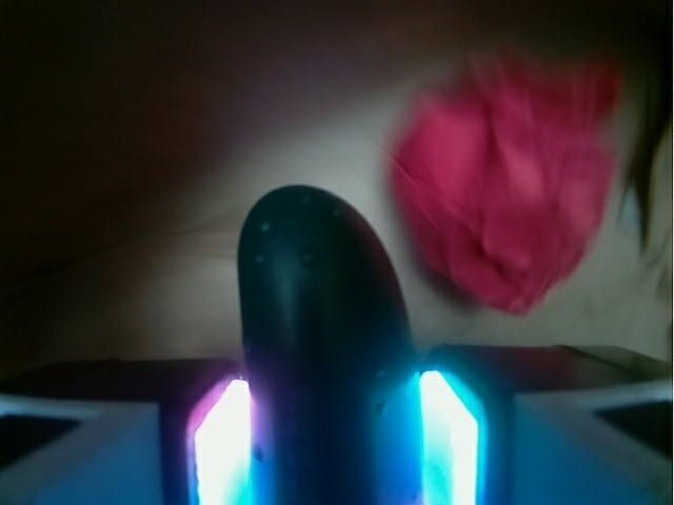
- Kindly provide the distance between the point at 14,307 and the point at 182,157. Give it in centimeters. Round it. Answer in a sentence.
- The 3D distance between the point at 14,307 and the point at 182,157 comes to 7 centimeters.
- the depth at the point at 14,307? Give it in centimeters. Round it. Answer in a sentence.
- From the viewpoint of this photo, the point at 14,307 is 10 centimeters away.
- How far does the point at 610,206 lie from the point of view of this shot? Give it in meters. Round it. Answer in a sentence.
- The distance between the lens and the point at 610,206 is 0.10 meters.
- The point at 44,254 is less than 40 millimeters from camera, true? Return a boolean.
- False
